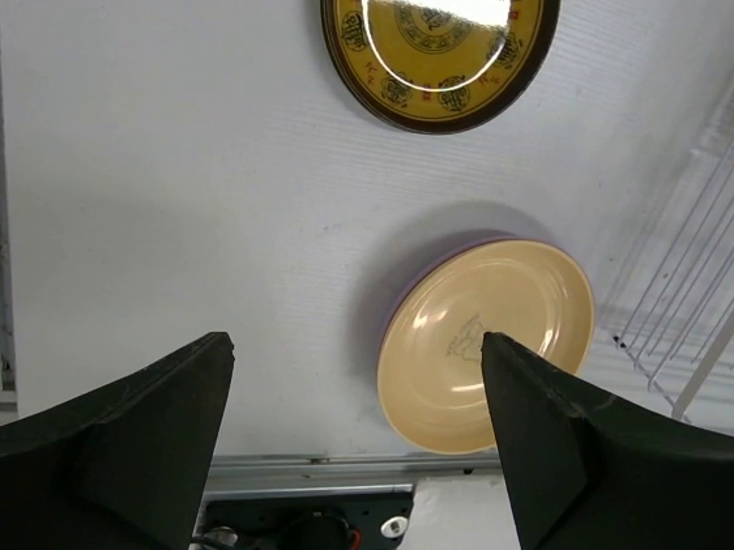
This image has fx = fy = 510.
In this image, the depth of the spot at pixel <338, 182> is roughly 35.8 cm.
Of the pair the spot at pixel <425, 511> and the spot at pixel <278, 425>, the one farther out is the spot at pixel <425, 511>.
The estimated depth of the spot at pixel <722, 231> from the camera is 46.4 cm.
The camera is separated from the spot at pixel <651, 133> by 40.6 cm.
Of the spot at pixel <414, 537> and the spot at pixel <432, 374>, the one sitting further away is the spot at pixel <414, 537>.
The vector from the spot at pixel <338, 182> to the spot at pixel <278, 425> has a length of 21.2 cm.
The direct distance between the spot at pixel <425, 511> and the spot at pixel <651, 133> works out to 41.0 cm.
